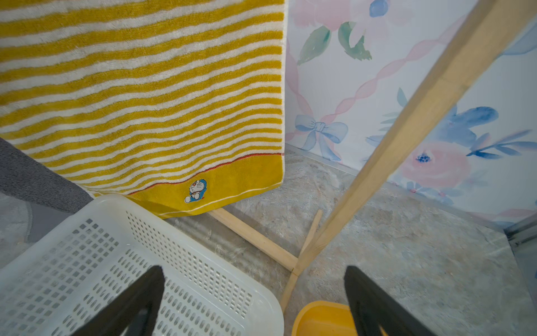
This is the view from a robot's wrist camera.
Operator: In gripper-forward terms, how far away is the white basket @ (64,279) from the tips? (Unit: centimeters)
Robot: 12.5 centimeters.
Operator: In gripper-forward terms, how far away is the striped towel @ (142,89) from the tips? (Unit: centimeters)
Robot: 16.8 centimeters.
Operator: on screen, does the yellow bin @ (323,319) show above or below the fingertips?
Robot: Below.
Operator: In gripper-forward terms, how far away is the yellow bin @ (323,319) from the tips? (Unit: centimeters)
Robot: 11.0 centimeters.
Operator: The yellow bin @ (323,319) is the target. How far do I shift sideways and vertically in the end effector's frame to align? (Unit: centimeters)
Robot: Right by 10.8 centimeters, down by 25.4 centimeters.
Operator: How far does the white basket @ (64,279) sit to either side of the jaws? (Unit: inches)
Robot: Left by 11.9 inches.
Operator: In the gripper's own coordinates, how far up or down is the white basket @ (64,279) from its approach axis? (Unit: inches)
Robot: Down by 7.4 inches.
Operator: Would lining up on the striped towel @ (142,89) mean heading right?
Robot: No.
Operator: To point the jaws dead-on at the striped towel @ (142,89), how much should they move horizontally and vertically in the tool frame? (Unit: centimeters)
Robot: Left by 13.3 centimeters, up by 6.7 centimeters.
